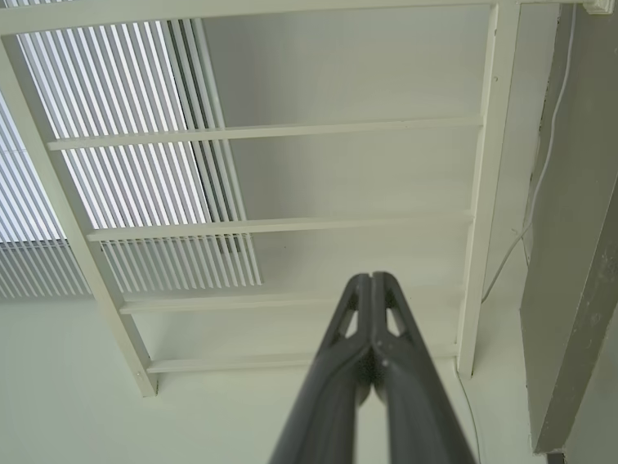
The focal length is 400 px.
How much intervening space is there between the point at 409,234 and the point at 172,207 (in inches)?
23.47

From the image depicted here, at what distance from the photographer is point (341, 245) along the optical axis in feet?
3.65

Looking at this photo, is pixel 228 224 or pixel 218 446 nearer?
pixel 228 224

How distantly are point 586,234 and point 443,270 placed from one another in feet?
1.46

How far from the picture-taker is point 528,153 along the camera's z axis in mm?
953

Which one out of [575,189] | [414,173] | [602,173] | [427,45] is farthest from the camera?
[414,173]

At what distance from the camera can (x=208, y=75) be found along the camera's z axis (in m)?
0.79

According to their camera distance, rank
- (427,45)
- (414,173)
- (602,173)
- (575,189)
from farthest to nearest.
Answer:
(414,173) → (427,45) → (575,189) → (602,173)

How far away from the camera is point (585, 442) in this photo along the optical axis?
0.82m

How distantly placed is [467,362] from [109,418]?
96.6 cm

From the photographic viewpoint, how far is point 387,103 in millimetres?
945

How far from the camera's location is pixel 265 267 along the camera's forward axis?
3.768 feet

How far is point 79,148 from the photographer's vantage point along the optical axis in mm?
840

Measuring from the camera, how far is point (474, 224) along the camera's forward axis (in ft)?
2.65

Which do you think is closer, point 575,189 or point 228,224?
point 575,189

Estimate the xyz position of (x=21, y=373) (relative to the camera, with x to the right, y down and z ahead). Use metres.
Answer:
(-0.801, 0.398, 1.186)

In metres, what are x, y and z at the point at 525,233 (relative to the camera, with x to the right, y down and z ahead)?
(0.569, 0.003, 1.001)

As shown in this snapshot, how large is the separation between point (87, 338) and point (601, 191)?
1313mm

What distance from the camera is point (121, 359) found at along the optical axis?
3.827 feet

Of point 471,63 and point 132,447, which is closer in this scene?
point 471,63

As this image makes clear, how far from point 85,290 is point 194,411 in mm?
512

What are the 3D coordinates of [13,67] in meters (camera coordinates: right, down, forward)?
(-0.500, -0.279, 0.743)

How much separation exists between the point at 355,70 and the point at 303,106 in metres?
0.14
